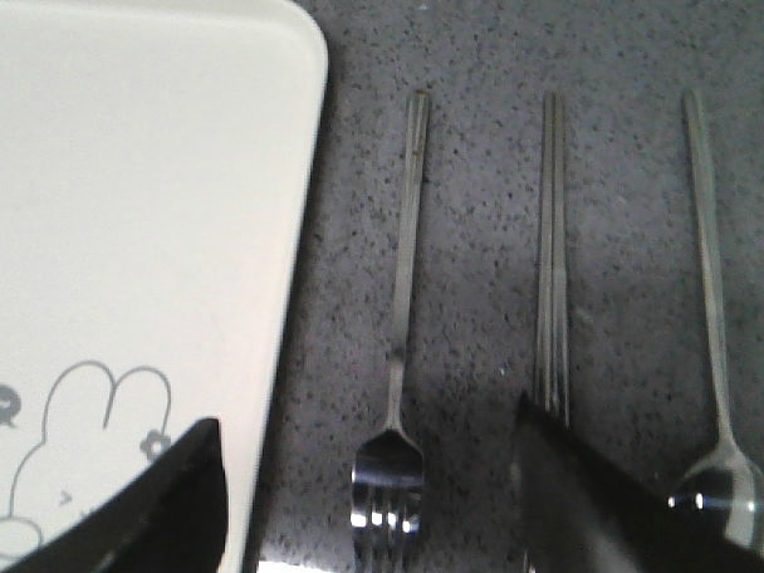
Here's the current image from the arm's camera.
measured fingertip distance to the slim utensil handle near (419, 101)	7 inches.
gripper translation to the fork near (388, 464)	0 inches to the right, then 2 inches down, then 3 inches forward.
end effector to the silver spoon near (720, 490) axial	3 inches.
